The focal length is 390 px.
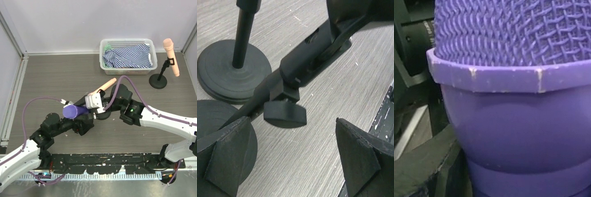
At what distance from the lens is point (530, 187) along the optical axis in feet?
0.304

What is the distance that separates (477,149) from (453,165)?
0.034 ft

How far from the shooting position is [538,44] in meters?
0.077

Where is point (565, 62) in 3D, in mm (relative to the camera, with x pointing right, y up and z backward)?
(15, 7, -77)

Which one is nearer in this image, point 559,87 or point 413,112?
point 559,87

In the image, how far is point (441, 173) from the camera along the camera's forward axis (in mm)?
91

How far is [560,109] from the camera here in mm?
81

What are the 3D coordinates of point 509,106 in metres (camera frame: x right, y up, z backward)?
(0.004, -0.002, -0.080)

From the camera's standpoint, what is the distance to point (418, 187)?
7.8cm

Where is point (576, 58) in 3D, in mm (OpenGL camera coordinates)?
(18, 8, -79)

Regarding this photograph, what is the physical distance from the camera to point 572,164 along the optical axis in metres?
0.092

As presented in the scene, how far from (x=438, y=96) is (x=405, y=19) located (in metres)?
0.060

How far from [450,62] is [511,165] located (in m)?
0.027

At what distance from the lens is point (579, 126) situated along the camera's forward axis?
8.5 cm

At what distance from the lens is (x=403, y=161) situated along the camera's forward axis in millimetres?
96

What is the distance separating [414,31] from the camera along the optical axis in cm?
27.9

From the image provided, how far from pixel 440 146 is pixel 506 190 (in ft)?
0.075

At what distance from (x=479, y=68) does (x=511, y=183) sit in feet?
0.101

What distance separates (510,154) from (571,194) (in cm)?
2.2
